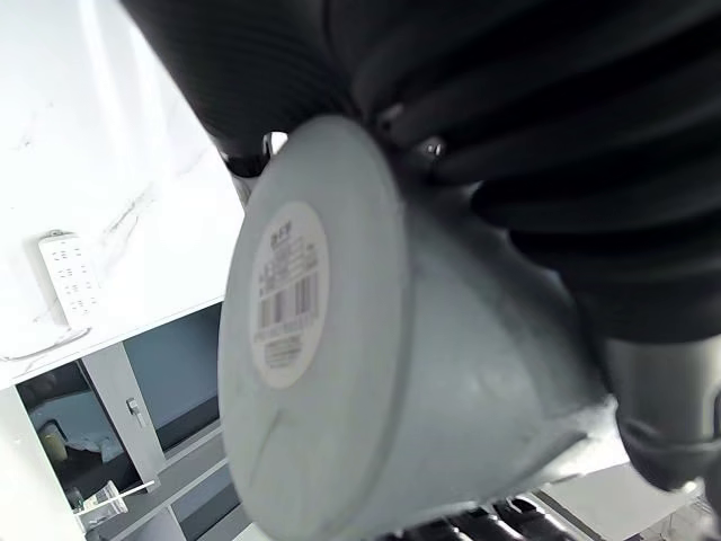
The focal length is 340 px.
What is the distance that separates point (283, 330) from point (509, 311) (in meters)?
0.049

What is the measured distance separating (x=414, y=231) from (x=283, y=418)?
0.049 metres

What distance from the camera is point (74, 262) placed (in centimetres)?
63.9

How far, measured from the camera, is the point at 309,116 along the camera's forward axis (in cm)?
8.0

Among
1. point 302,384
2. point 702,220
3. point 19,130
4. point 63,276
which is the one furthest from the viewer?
point 63,276

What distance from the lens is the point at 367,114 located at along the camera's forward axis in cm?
6.9

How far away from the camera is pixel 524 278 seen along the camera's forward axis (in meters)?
0.069

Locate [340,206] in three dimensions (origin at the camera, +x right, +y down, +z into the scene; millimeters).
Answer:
(-6, -14, 69)

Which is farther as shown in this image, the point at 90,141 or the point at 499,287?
the point at 90,141

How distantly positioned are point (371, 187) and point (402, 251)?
0.57 inches

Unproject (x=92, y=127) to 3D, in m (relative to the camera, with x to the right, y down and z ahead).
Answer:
(-0.450, -0.240, 0.559)

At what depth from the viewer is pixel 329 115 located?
7.6 centimetres

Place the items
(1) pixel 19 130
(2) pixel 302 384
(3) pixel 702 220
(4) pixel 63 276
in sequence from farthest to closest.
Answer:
(4) pixel 63 276
(1) pixel 19 130
(2) pixel 302 384
(3) pixel 702 220

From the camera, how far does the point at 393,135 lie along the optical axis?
66mm

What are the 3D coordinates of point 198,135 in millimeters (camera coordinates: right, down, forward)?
(-336, -275, 678)

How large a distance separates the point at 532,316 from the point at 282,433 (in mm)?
58

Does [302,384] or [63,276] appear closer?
[302,384]

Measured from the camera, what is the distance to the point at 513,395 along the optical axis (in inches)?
2.65

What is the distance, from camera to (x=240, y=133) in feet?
0.294

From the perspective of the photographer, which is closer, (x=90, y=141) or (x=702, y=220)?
(x=702, y=220)

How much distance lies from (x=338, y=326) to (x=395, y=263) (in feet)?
0.057

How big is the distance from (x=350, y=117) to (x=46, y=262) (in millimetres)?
778

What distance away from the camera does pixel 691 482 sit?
0.070 metres
